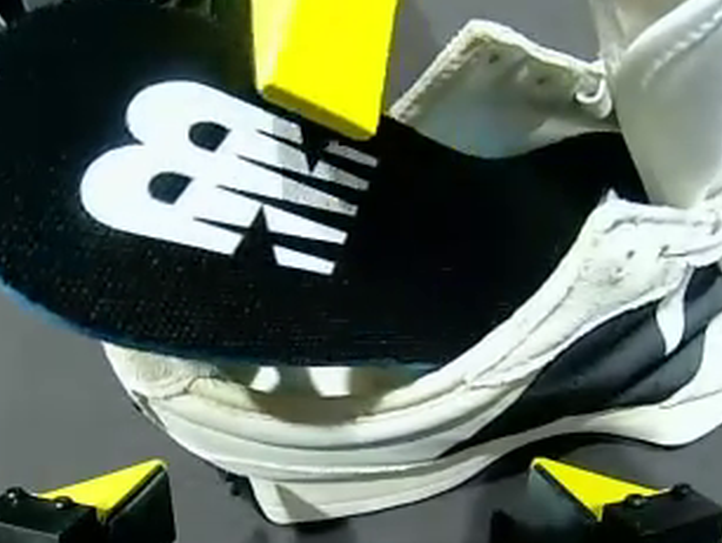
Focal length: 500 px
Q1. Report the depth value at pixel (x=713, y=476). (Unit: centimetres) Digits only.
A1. 14.2

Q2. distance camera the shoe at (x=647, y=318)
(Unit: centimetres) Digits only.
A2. 11.0

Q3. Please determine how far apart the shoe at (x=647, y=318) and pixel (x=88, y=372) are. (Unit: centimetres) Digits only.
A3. 25.2

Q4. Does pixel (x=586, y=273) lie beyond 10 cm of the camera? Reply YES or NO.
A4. NO

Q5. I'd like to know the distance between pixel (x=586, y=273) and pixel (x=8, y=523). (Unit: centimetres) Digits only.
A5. 10.8

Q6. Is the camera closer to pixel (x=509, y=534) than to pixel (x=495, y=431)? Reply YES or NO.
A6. NO

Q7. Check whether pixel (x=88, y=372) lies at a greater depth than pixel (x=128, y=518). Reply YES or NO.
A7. YES

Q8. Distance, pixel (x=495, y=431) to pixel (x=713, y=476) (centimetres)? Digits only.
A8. 10.8

